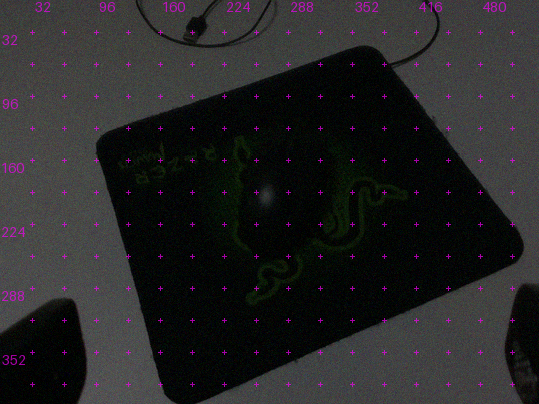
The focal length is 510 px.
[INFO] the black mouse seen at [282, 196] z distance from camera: 36.7 centimetres
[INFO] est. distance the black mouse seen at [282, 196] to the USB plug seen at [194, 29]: 23.7 centimetres
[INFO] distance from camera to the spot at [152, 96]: 47.7 centimetres
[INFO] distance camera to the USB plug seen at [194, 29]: 51.1 centimetres
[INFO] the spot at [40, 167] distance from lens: 44.4 centimetres
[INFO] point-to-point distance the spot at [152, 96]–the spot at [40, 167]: 11.7 centimetres
